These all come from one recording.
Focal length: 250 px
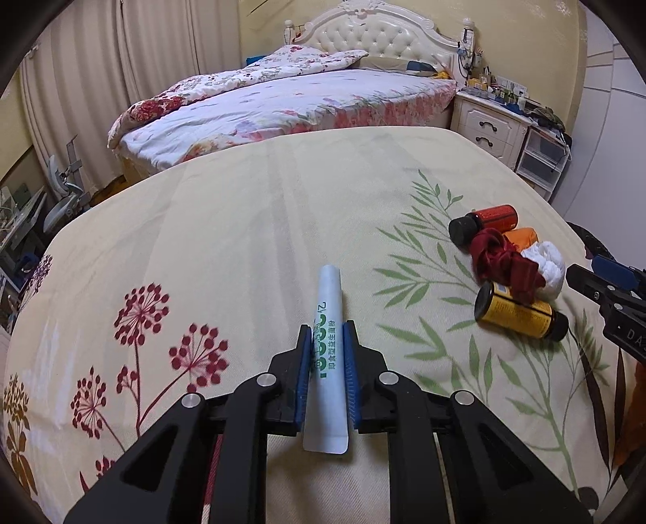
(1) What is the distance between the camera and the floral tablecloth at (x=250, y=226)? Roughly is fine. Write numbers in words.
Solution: one hundred ninety-two millimetres
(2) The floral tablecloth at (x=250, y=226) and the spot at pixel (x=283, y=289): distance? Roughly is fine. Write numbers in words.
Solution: seventy-one millimetres
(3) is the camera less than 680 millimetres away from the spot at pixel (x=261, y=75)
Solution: no
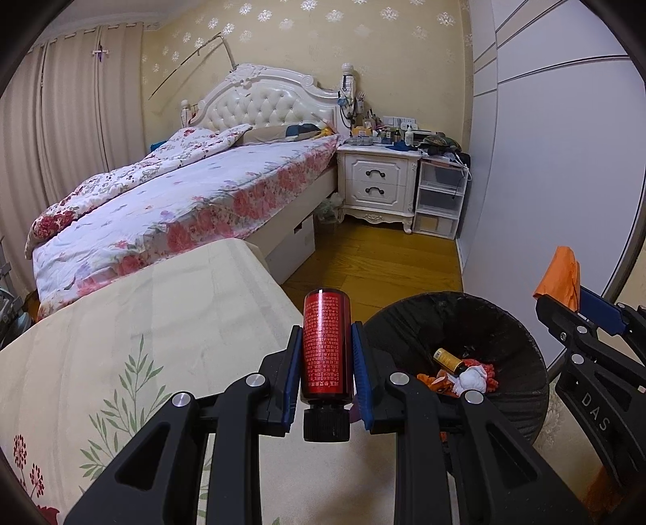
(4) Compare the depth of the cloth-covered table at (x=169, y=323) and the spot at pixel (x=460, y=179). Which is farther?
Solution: the spot at pixel (x=460, y=179)
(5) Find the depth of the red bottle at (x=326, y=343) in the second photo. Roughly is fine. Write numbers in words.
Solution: one hundred five millimetres
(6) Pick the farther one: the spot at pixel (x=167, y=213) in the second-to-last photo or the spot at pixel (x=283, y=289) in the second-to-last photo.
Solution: the spot at pixel (x=167, y=213) in the second-to-last photo
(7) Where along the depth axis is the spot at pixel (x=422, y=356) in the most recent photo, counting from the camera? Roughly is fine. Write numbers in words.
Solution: three hundred twenty millimetres
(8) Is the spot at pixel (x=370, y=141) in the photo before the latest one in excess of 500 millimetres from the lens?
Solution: no
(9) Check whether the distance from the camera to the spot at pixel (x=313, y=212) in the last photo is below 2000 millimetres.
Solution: yes
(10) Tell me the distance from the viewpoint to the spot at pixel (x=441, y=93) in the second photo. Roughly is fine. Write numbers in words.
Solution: one thousand three hundred twenty-one millimetres
